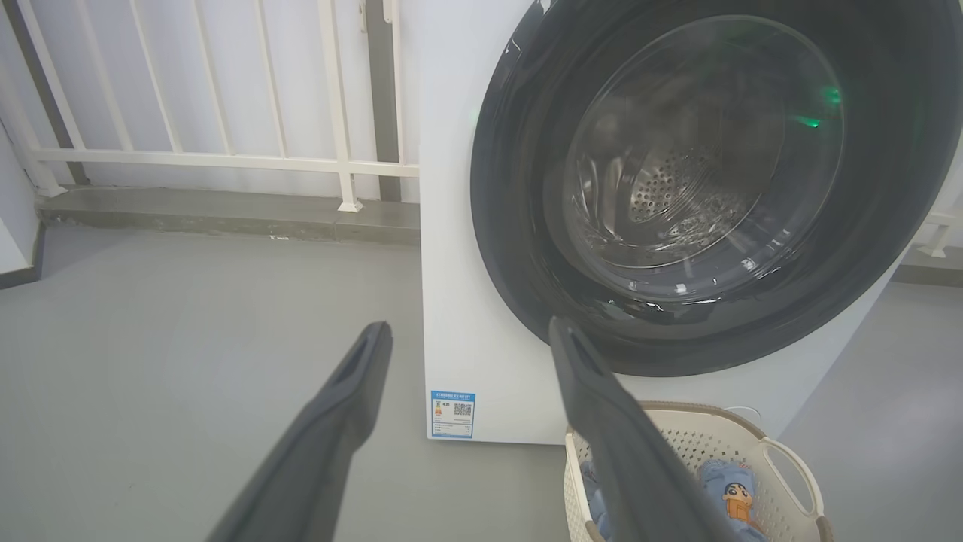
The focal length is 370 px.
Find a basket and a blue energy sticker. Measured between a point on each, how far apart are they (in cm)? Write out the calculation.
Basket: pixel (707, 433), depth ≈ 55.9 cm
Blue energy sticker: pixel (453, 405), depth ≈ 55.7 cm
Difference in the image plane ≈ 39.2 cm
Depth difference = 55.9 − 55.7 = 0.2 cm
Straight-line distance = √(difference in the image plane² + depth difference²) = √(39.2² + 0.2²) = 39.2 cm
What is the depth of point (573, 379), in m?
0.085
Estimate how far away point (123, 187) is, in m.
1.310
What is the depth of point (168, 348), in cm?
77.6
